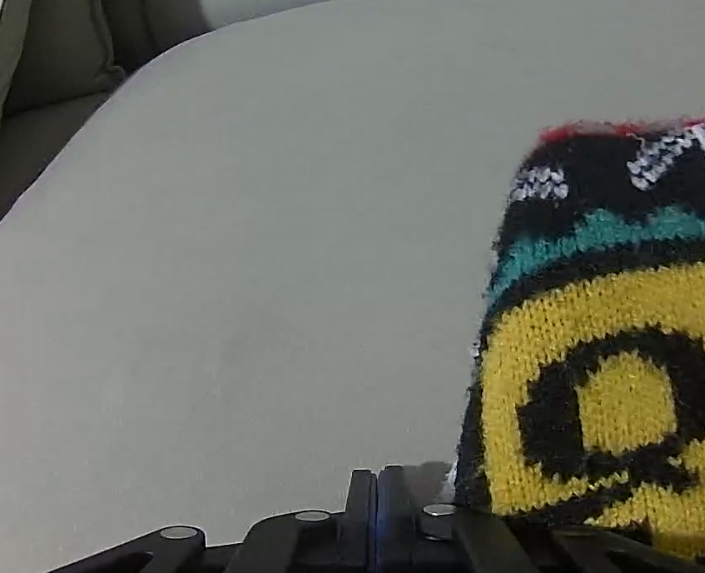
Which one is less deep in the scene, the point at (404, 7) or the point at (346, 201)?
point at (346, 201)
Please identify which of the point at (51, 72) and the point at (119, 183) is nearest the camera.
point at (119, 183)
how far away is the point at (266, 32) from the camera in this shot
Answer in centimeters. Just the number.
48.2
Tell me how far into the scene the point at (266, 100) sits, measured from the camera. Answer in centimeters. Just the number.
38.6
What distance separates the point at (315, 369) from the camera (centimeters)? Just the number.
22.1
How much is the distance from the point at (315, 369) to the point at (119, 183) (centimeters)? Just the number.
23.0
